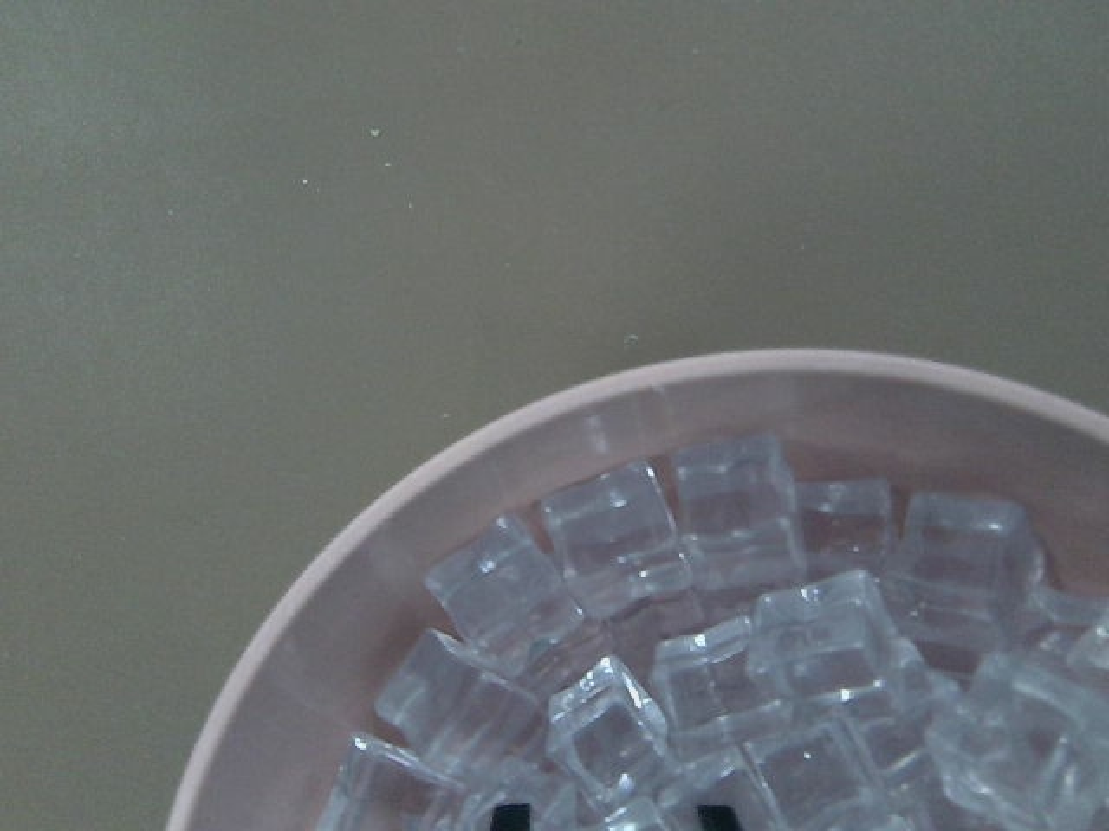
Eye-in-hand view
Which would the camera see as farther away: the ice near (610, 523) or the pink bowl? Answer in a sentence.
Of the ice near (610, 523) and the pink bowl, the one with the larger depth is the ice.
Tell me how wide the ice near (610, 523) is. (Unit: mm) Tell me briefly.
Edge to edge, the ice near (610, 523) spans 24 millimeters.
